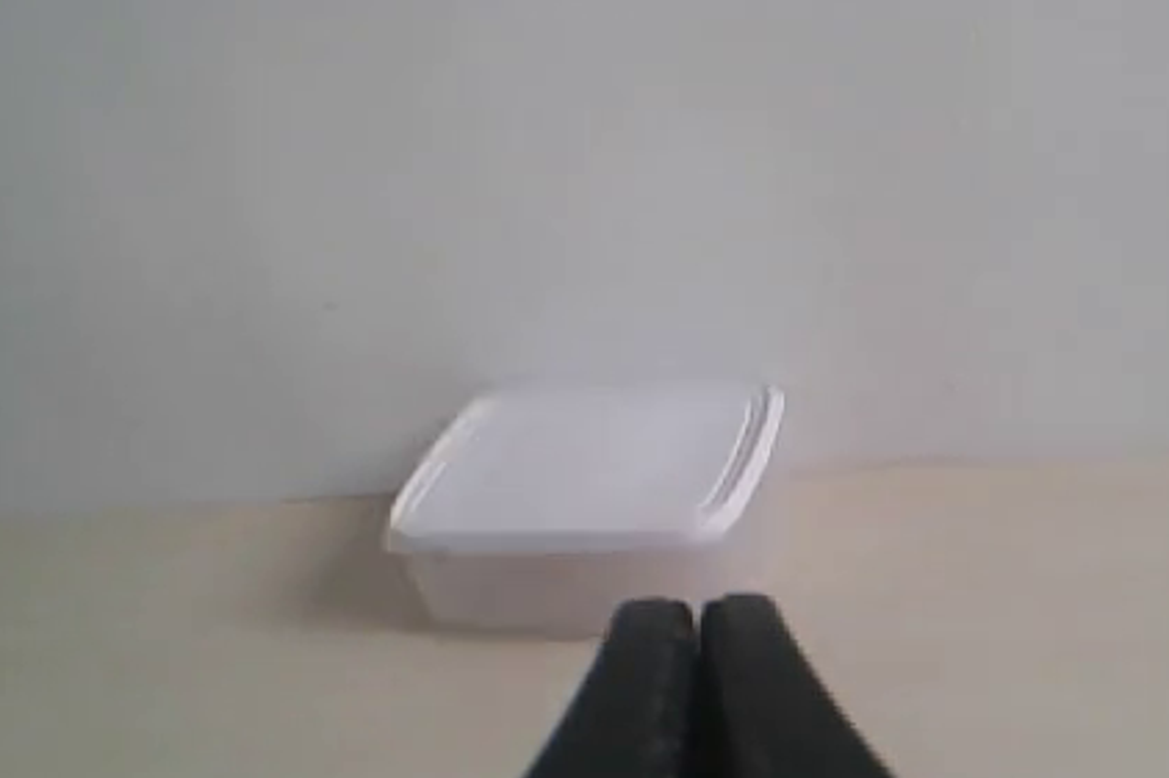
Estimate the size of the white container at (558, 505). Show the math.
True size ≈ 18.7 cm
Opposite edges: (394, 510), (760, 510)
Size in the image = 760 − 394 = 366 px
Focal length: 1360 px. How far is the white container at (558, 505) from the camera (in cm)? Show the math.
Depth = focal length × true size / size in the image = 1360 × 18.7 / 366 = 69.5 cm
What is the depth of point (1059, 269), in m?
0.653
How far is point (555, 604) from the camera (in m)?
0.657
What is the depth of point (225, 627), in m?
0.743
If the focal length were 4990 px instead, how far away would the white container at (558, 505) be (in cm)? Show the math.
Depth = focal length × true size / size in the image = 4990 × 18.7 / 366 = 255.0 cm
